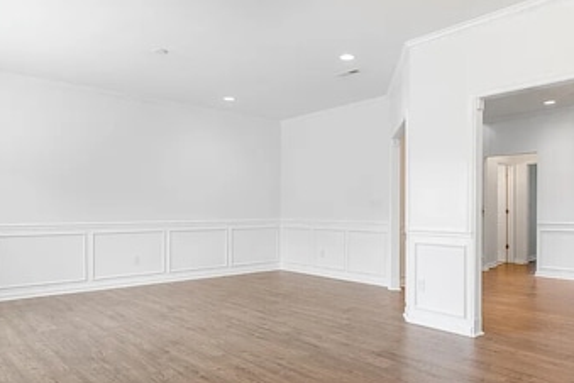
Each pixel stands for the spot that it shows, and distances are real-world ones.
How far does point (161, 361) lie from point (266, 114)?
5525 millimetres

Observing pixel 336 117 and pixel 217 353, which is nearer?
pixel 217 353

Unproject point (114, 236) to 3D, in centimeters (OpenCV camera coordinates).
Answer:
(-247, 69, 691)

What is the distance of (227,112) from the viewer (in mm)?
8134

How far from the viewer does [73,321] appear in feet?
15.8

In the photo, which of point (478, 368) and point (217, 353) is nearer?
point (478, 368)

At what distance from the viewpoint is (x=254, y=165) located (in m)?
8.47

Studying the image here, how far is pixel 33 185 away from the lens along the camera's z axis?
6.31 meters

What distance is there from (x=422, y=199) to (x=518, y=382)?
2039 millimetres

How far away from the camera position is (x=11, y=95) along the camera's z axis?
6215mm

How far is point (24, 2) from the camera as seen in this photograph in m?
4.01

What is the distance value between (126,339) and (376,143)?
177 inches

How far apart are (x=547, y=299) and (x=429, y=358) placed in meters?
2.97

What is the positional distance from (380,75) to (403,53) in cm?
95

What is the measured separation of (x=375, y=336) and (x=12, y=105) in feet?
17.5

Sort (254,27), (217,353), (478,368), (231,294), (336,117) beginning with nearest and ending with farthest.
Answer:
(478,368) < (217,353) < (254,27) < (231,294) < (336,117)

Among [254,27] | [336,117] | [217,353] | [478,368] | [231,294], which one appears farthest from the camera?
[336,117]

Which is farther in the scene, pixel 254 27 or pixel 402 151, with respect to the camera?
pixel 402 151

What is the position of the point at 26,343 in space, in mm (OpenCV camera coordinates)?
(-2207, 1320, 4065)

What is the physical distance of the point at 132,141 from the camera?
7.14 meters

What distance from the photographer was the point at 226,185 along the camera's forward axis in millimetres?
8114

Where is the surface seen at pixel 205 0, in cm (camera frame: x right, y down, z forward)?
(-61, -148, 379)

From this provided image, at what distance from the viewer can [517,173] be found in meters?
9.51
